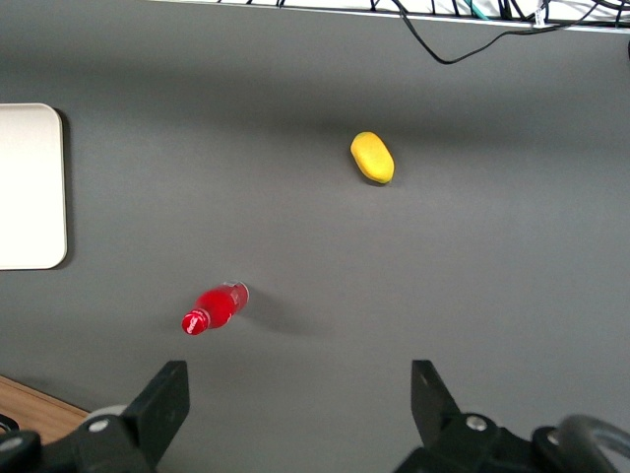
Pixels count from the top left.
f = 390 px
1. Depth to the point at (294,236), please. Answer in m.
roughly 0.632 m
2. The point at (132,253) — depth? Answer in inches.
roughly 25.2 in
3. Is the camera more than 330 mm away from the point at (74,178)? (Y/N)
Y
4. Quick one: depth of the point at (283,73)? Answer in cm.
roughly 61.4 cm
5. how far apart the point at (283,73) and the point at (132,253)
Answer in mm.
roughly 379 mm
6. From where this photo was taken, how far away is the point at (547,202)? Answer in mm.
roughly 623 mm
